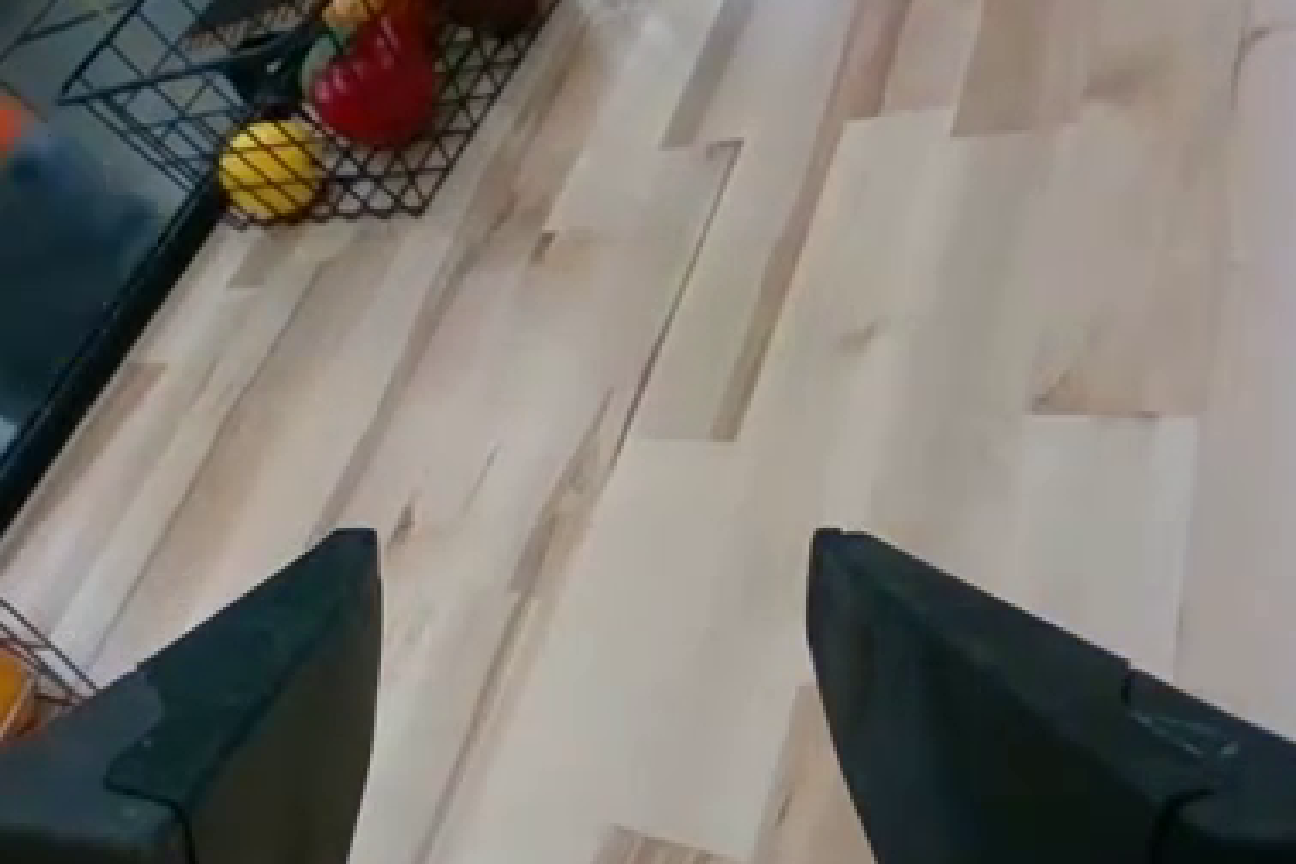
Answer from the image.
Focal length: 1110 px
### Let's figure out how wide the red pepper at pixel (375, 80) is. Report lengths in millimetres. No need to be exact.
about 61 mm

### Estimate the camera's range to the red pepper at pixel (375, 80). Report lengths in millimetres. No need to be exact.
about 593 mm

